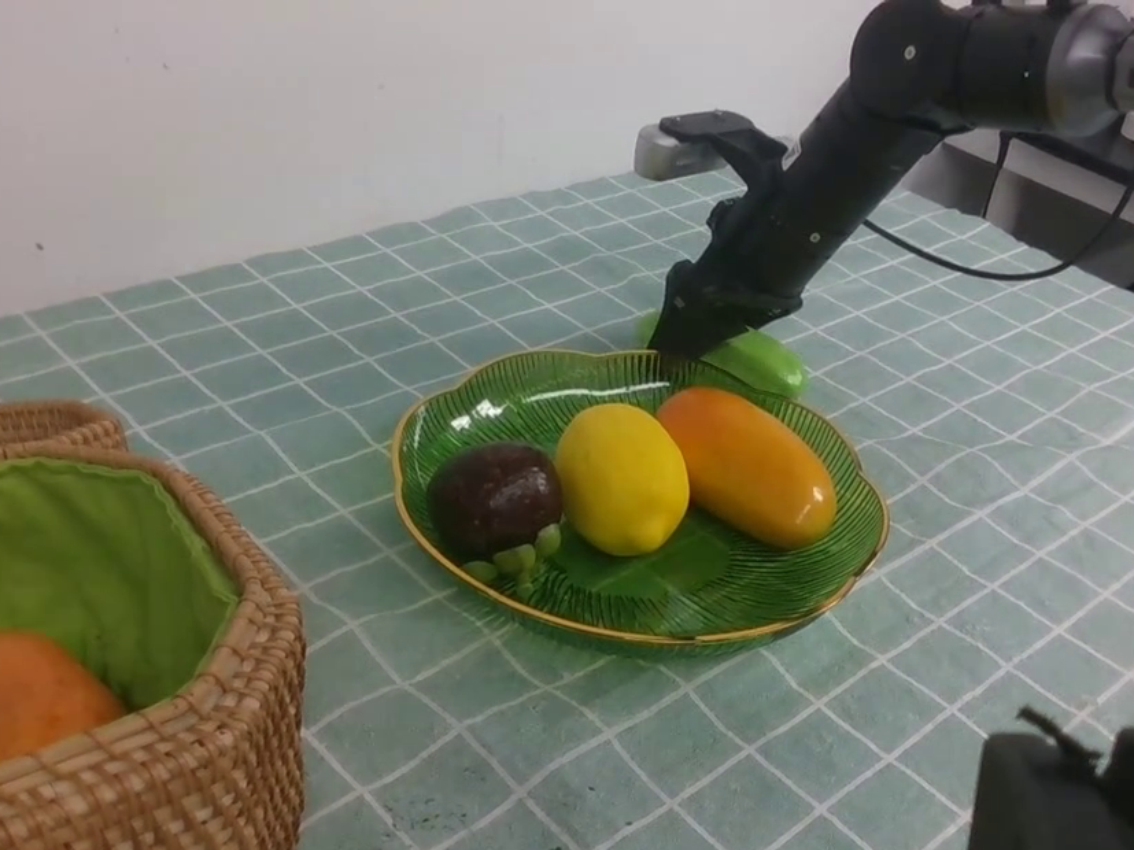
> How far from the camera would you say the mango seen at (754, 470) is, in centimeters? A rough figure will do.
I'd say 60 cm.
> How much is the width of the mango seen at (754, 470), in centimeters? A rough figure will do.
Around 6 cm across.
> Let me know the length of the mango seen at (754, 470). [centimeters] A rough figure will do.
I'd put the mango seen at (754, 470) at 10 cm.
